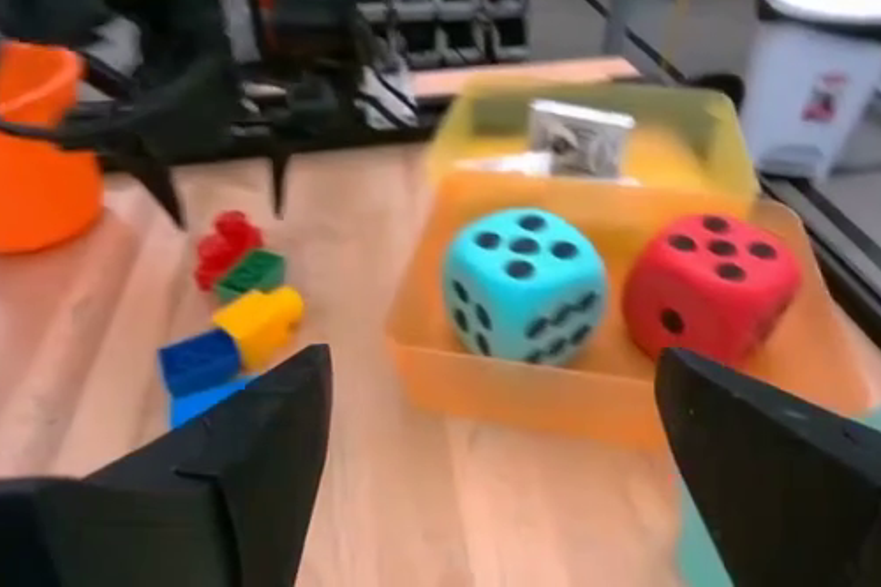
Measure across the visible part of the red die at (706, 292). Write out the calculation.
True size ≈ 8.7 cm
Opposite edges: (644, 252), (770, 334)
Apparent size = √((770 - 644)² + (334 - 252)²) = 150 px
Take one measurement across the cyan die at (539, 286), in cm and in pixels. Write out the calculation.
True size ≈ 10.2 cm
Opposite edges: (443, 273), (607, 296)
Apparent size = √((607 - 443)² + (296 - 273)²) = 166 px
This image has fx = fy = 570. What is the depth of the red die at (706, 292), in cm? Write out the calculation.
Distance = focal length × true size / apparent size = 570 × 8.7 / 150 = 33.1 cm
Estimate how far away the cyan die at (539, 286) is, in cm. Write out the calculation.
Distance = focal length × true size / apparent size = 570 × 10.2 / 166 = 35.0 cm
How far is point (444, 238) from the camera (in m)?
0.419
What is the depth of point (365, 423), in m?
0.346
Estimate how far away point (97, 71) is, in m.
0.511
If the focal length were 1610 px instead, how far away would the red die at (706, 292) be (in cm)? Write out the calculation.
Distance = focal length × true size / apparent size = 1610 × 8.7 / 150 = 93.4 cm
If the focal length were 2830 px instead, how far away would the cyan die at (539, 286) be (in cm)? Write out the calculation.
Distance = focal length × true size / apparent size = 2830 × 10.2 / 166 = 173.9 cm
